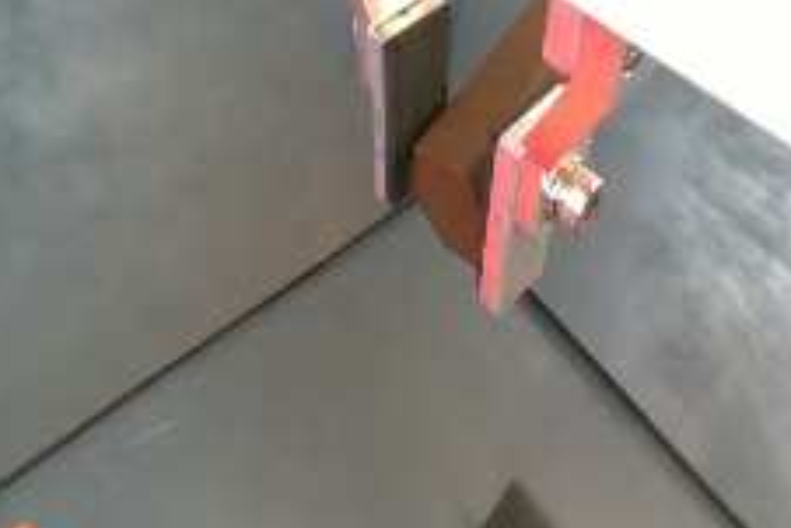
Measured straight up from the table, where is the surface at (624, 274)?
About 4.7 cm
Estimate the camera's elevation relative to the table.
About 34.2 cm
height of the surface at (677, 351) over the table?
About 4.0 cm
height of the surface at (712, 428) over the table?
About 2.8 cm
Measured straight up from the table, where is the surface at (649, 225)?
About 7.0 cm
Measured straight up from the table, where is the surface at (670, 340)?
About 4.1 cm
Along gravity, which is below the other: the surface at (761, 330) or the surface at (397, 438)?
The surface at (397, 438)
